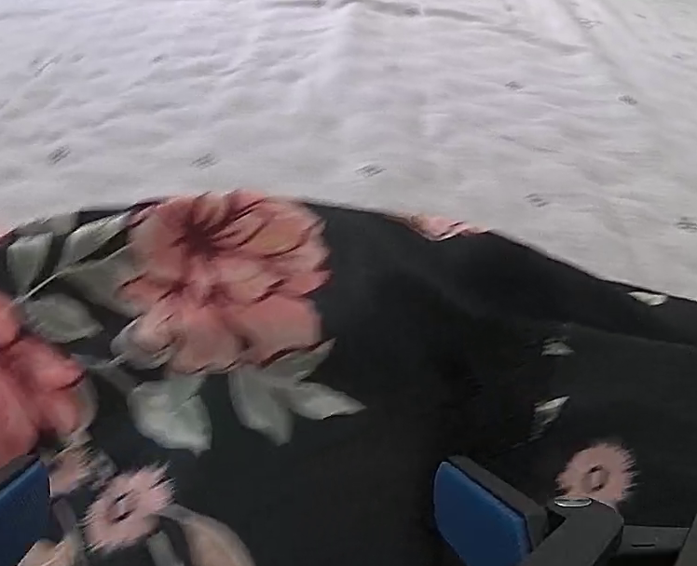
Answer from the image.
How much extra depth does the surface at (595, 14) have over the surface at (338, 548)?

0.459 m

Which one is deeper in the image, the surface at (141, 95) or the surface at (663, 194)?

the surface at (141, 95)

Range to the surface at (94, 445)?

0.196 m

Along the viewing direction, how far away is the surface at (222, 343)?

0.221 m

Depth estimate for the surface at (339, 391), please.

0.215 m

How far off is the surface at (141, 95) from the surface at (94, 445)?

0.276 m

